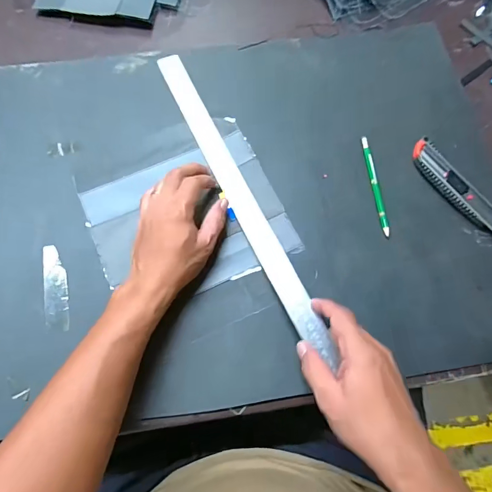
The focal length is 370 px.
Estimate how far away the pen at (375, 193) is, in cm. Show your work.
Edges: (363, 136), (388, 238)
Physical span parallel to the image plane ≈ 13.0 cm
Apparent span = √((388 - 363)² + (238 - 136)²) = 105 px
Depth = focal length × physical span / apparent span = 370 × 13.0 / 105 = 45.8 cm
